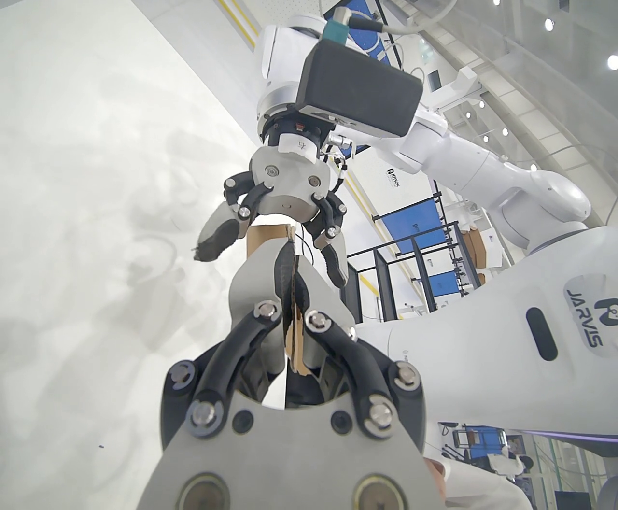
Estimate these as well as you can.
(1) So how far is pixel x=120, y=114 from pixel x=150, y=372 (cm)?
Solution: 34.3 cm
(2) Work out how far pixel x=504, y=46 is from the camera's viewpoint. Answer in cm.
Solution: 352.3 cm
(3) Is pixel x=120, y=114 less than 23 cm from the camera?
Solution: no
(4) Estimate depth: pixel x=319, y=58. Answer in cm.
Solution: 11.0 cm
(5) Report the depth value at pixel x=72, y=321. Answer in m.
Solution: 0.208 m
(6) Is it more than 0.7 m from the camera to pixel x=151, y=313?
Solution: no
